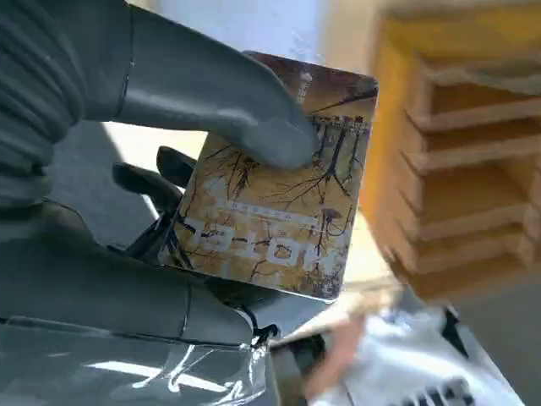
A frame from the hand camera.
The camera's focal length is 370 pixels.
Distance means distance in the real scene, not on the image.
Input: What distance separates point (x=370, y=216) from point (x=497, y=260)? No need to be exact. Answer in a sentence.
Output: In the real scene, point (x=370, y=216) and point (x=497, y=260) are separated by 110 millimetres, point to point.
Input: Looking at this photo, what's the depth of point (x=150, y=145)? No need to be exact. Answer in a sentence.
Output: Point (x=150, y=145) appears at a camera distance of 291 millimetres.
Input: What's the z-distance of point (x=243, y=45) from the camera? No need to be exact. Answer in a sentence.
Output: The camera sees point (x=243, y=45) at a depth of 240 millimetres.
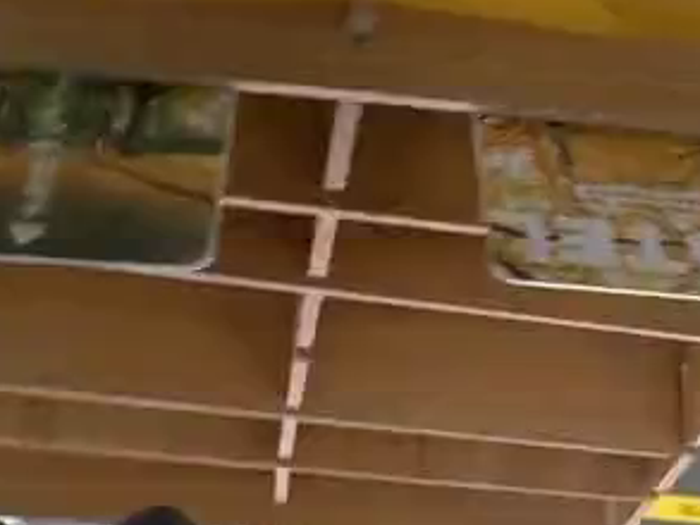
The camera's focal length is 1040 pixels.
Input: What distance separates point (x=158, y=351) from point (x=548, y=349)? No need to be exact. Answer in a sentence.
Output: In the real scene, point (x=158, y=351) and point (x=548, y=349) are separated by 99 millimetres, point to point.
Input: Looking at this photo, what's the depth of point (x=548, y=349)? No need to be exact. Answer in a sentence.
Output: Point (x=548, y=349) appears at a camera distance of 268 millimetres.
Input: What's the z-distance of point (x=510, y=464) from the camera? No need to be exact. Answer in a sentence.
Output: The camera sees point (x=510, y=464) at a depth of 279 millimetres.
